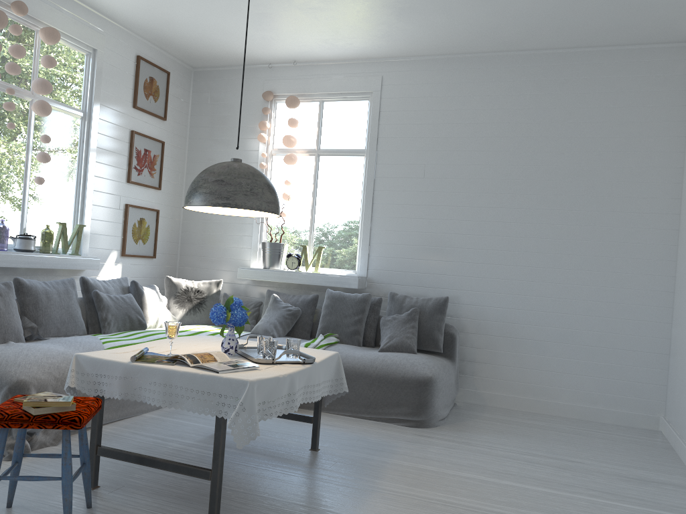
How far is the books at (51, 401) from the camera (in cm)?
266.8
